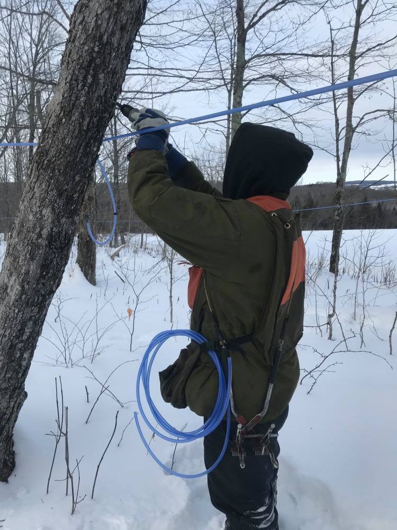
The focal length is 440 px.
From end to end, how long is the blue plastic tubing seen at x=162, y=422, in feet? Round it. 2
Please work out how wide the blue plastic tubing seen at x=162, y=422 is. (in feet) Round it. 1
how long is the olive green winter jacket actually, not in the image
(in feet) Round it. 3
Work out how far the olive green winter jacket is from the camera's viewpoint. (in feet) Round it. 4
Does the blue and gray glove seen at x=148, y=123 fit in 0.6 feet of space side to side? yes
